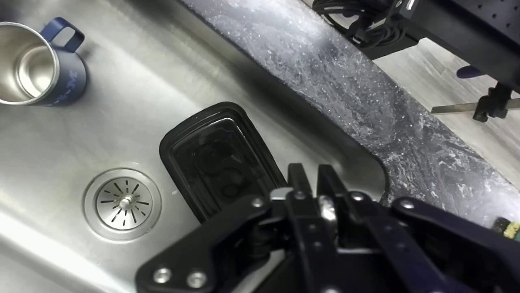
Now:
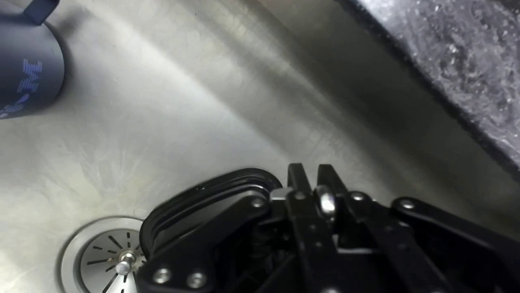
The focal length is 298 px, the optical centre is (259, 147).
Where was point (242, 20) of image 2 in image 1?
[188, 44]
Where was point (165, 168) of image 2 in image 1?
[148, 135]
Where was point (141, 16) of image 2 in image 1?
[130, 44]
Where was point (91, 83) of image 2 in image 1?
[101, 85]
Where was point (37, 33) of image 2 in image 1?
[73, 56]
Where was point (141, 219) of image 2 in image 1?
[136, 170]
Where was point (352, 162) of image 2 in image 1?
[265, 126]
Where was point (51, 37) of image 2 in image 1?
[78, 59]
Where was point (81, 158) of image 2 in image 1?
[96, 131]
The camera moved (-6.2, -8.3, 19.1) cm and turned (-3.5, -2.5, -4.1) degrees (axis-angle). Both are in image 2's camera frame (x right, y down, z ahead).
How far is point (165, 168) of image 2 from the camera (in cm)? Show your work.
Match in image 1: (148, 135)
Lens distortion: small
Corrected for the turn = (148, 135) rotated by (3.5, 2.5, 4.1) degrees = (164, 110)
Parallax in y = 110 - 168 = -58 px
Pixels from centre = 110 - 147 = -37 px
Depth = (focal length * move down - pixels from centre * move ahead) / parallax = (298 * (-8.3) - (-37) * 19.1) / (-58) = (-2473.4 - (-706.7)) / (-58) = -1766.7 / (-58) = 30.5 cm
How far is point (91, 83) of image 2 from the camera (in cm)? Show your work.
Match in image 1: (101, 85)
Lens distortion: small
Corrected for the turn = (101, 85) rotated by (3.5, 2.5, 4.1) degrees = (120, 57)
Parallax in x = 120 - 91 = 29 px
Pixels from centre = 120 - 259 = -139 px
Depth = (focal length * move right - pixels from centre * move ahead) / parallax = (298 * (-6.2) - (-139) * 19.1) / 29 = (-1847.6 - (-2654.9)) / 29 = 807.3 / 29 = 27.8 cm
